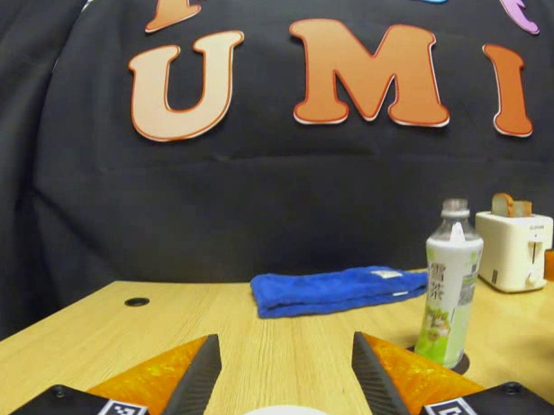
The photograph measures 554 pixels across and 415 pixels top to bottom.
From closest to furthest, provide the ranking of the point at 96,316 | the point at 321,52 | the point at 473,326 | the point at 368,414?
the point at 368,414, the point at 473,326, the point at 96,316, the point at 321,52

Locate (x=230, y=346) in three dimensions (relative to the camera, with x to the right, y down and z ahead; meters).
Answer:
(-0.072, 0.237, 0.385)

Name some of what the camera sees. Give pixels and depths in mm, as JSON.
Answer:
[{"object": "bottle", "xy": [449, 293], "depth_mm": 247}]

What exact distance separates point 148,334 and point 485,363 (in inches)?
20.14

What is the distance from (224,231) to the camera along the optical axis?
65.5 centimetres

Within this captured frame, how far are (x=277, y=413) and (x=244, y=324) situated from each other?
1.011ft

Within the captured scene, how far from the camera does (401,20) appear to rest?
549 millimetres

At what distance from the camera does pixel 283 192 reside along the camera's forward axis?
631mm

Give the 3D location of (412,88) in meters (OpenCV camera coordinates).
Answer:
(0.310, -0.316, 0.564)

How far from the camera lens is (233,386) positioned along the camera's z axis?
27.9 centimetres

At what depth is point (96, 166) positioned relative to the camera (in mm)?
646

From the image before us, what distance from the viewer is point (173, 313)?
1.654 ft

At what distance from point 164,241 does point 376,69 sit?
692mm

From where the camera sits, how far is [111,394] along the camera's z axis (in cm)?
7.2

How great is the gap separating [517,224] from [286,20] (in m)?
0.744

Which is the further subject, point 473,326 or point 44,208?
point 44,208

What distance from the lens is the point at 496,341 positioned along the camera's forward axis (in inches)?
11.01

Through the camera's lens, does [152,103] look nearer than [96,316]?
No
